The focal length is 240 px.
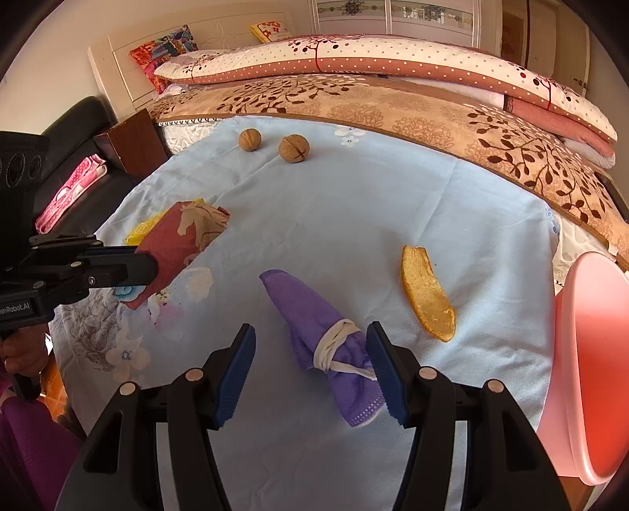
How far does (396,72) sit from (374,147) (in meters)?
0.394

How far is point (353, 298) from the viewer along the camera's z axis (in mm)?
162

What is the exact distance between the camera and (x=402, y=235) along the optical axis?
0.190 m

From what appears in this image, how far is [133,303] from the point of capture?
0.118 m

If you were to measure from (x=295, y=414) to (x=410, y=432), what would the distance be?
6.7cm

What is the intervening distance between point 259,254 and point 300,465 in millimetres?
156

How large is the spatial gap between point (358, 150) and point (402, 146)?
56mm

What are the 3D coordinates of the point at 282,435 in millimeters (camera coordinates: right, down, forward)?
(-17, 95, 112)

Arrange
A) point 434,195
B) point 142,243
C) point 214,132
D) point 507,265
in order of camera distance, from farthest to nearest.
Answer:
1. point 214,132
2. point 434,195
3. point 507,265
4. point 142,243

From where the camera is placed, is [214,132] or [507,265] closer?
[507,265]

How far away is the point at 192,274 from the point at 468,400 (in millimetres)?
206

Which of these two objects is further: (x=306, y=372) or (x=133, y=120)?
(x=133, y=120)

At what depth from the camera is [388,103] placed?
14.03 inches

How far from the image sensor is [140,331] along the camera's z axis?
158 millimetres

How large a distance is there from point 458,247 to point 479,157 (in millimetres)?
233

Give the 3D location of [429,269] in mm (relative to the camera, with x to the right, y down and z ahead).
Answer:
(79, 2, 150)

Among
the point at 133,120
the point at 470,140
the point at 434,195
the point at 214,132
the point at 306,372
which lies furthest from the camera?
the point at 133,120

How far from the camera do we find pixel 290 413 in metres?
0.120

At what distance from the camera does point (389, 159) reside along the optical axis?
0.823 ft

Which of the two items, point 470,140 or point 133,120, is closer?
point 470,140

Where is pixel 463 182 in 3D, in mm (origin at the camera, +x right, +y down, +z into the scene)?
(166, -93, 217)

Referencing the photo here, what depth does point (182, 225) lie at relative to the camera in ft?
0.370

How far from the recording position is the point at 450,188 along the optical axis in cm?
21.7
